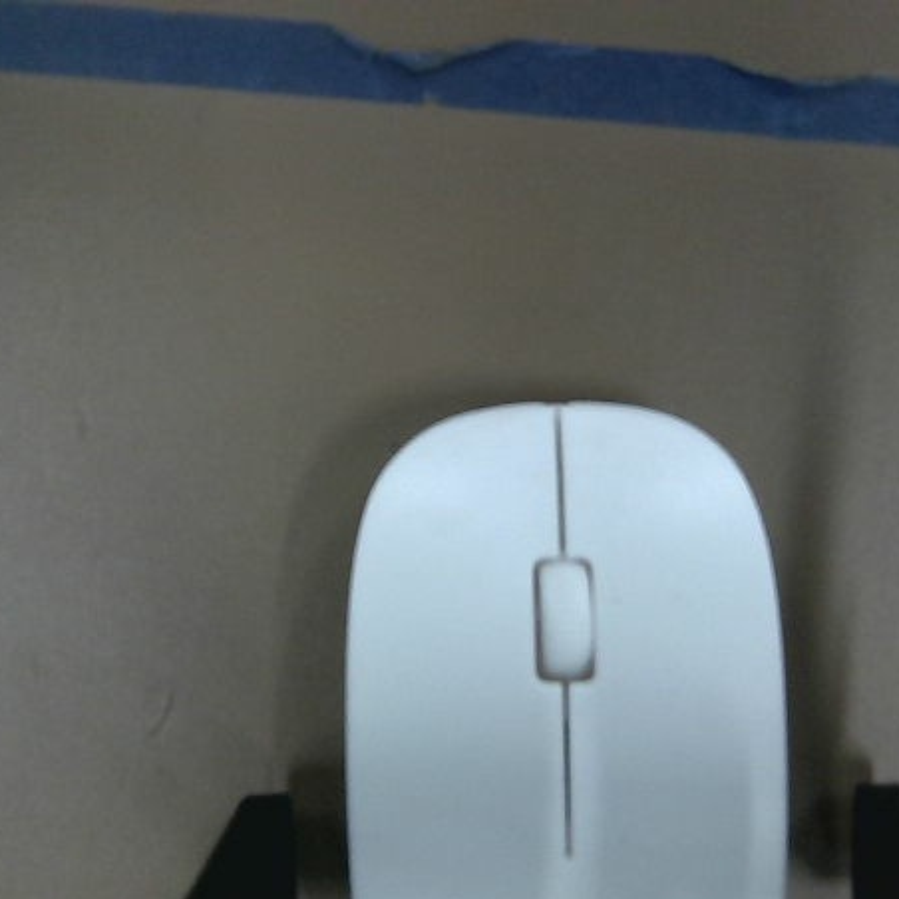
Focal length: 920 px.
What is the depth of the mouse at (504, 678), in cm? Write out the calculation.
Actual size ≈ 5.6 cm
Opposite edges: (347, 678), (782, 678)
Size in pixels = 782 - 347 = 435 px
Depth = focal length * actual size / size in pixels = 920 * 5.6 / 435 = 11.8 cm
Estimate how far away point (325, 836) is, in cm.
14.6
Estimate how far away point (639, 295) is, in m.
0.132
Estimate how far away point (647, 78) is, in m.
0.128
